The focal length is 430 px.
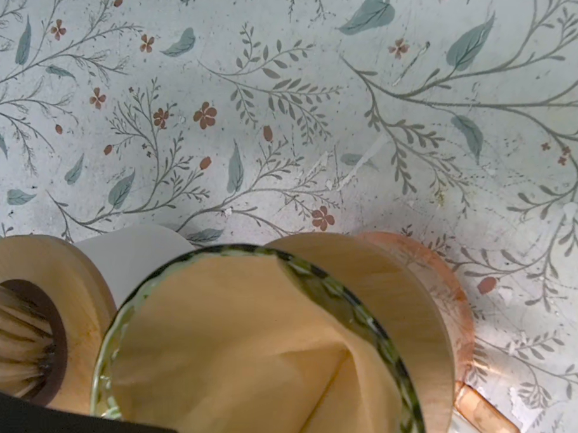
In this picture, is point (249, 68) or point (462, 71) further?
point (249, 68)

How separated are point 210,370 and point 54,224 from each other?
0.265 m

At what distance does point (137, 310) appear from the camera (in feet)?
0.416

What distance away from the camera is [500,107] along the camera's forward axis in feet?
0.713

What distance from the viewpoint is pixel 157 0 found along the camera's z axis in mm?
318

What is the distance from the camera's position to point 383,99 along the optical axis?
246mm

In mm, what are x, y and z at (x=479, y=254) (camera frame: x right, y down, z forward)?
(105, 20, 220)

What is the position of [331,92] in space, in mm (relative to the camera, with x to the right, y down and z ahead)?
(27, -69, 261)

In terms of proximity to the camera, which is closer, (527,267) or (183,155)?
(527,267)

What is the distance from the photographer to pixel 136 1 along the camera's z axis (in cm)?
32.6

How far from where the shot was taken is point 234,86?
290 mm

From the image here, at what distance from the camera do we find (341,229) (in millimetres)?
256

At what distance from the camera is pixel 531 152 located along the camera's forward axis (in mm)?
210

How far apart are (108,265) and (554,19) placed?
10.08 inches

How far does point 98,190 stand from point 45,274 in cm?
13.2

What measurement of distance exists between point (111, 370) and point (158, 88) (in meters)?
0.228

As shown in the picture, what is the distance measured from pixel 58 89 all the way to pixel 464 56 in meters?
0.296

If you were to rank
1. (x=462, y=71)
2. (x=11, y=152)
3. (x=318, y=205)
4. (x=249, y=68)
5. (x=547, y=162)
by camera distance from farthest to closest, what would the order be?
(x=11, y=152) > (x=249, y=68) > (x=318, y=205) > (x=462, y=71) > (x=547, y=162)

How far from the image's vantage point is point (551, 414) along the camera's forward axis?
202 millimetres

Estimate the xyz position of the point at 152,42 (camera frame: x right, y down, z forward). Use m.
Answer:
(-0.090, -0.111, 0.319)

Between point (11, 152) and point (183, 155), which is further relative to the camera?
point (11, 152)

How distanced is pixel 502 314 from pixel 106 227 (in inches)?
10.88

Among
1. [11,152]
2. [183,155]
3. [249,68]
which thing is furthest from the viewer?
[11,152]
